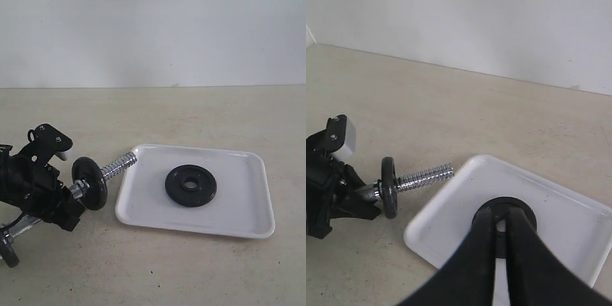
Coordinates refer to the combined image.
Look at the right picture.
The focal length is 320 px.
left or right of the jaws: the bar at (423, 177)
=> left
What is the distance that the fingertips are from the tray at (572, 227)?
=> 36.0 centimeters
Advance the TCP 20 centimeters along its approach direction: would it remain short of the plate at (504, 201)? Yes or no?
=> yes
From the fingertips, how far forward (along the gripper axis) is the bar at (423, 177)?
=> 34.5 centimeters
